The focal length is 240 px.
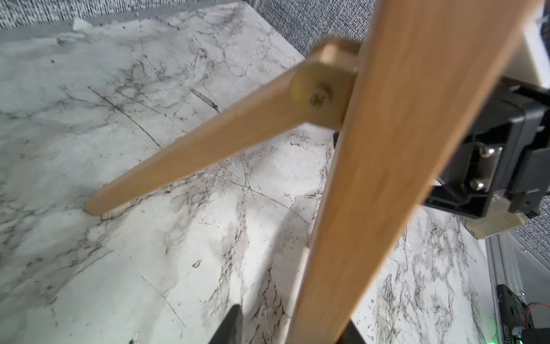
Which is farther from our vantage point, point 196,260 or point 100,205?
point 196,260

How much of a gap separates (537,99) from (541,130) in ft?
0.047

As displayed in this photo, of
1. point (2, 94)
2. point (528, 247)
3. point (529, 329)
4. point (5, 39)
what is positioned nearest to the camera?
point (2, 94)

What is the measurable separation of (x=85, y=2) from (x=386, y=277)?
0.495 metres

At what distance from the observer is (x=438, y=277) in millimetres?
353

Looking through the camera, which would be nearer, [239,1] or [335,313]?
[335,313]

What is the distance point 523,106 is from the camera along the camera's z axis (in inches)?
4.04

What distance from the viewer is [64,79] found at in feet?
0.791

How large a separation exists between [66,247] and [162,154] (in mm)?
132

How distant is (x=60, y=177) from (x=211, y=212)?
125 millimetres

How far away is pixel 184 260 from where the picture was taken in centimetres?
20.9

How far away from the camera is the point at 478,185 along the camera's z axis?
0.405 feet

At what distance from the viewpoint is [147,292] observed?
0.608ft

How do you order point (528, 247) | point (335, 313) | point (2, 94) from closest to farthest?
point (335, 313) < point (2, 94) < point (528, 247)

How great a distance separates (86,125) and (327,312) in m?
0.264

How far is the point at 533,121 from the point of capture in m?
0.102

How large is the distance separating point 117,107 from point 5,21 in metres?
0.126

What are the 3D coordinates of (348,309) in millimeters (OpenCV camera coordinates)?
(20, 35, 62)

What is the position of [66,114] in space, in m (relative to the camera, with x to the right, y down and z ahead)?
(-0.192, -0.049, 0.226)

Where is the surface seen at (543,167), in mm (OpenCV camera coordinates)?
(132, -2, 112)

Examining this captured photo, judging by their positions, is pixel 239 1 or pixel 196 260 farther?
pixel 239 1

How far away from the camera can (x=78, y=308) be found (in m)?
0.164

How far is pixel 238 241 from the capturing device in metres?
0.240
